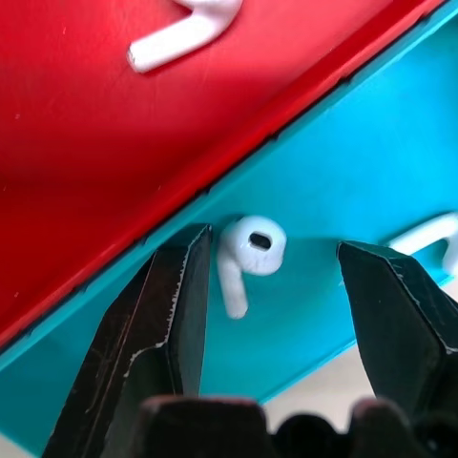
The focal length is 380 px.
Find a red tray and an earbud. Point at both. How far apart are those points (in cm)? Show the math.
Red tray: at (78, 150), depth ~ 9.4 cm
Earbud: at (252, 243), depth ~ 9.7 cm
Difference across the image ~ 5.0 cm
Depth difference = 9.7 - 9.4 = 0.3 cm
Straight-line distance = sqrt(difference across the image**2 + depth difference**2) = sqrt(5.0**2 + 0.3**2) = 5.0 cm
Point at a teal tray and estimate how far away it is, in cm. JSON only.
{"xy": [447, 124], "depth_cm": 9.8}
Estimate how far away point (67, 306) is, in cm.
7.0
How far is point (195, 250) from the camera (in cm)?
9.0
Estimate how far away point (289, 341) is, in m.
0.11
